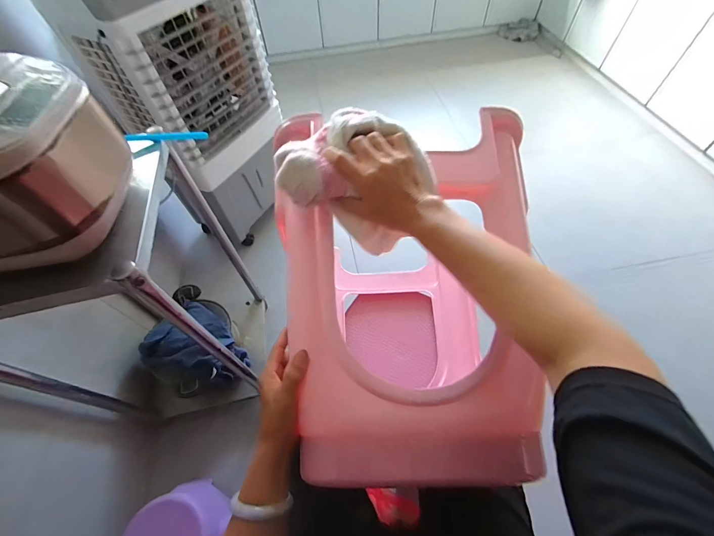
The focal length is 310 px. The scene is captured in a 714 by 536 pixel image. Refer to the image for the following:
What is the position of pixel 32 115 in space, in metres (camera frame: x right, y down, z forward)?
(-0.384, -0.180, 0.371)

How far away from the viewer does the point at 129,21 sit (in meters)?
0.788

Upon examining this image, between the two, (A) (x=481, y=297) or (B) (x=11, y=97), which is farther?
(B) (x=11, y=97)

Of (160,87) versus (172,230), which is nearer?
(160,87)

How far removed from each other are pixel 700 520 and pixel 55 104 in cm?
69.6

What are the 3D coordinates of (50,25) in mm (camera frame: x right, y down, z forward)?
(-919, -726, 938)

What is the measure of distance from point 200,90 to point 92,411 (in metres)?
1.043

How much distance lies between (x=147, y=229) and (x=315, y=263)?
329 millimetres

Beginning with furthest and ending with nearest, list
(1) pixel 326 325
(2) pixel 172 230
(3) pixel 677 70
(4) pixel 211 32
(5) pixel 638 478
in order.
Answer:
(3) pixel 677 70, (2) pixel 172 230, (4) pixel 211 32, (1) pixel 326 325, (5) pixel 638 478

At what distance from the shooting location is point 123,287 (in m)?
0.473

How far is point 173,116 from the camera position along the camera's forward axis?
980 millimetres

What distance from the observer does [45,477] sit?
2.469 feet

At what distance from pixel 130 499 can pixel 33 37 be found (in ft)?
4.744

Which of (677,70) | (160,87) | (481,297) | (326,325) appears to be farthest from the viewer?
(677,70)

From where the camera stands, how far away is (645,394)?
223mm

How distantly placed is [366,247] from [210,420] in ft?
3.908

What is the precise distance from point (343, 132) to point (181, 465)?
1.351 m

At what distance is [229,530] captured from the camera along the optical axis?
0.354 metres

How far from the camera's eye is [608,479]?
196 millimetres

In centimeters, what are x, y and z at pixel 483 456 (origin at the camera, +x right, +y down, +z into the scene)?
(14.3, 21.3, 35.5)

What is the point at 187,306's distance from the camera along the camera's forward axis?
42.11 inches

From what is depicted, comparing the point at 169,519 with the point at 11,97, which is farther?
the point at 169,519

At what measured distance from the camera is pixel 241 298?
4.231 ft
